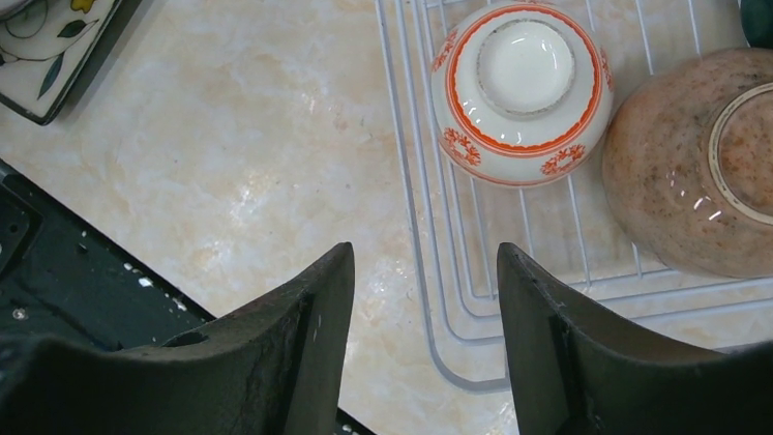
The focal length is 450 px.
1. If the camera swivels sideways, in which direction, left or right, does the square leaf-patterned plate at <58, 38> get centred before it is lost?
left
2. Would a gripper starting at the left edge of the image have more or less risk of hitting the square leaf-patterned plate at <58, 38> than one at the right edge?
more
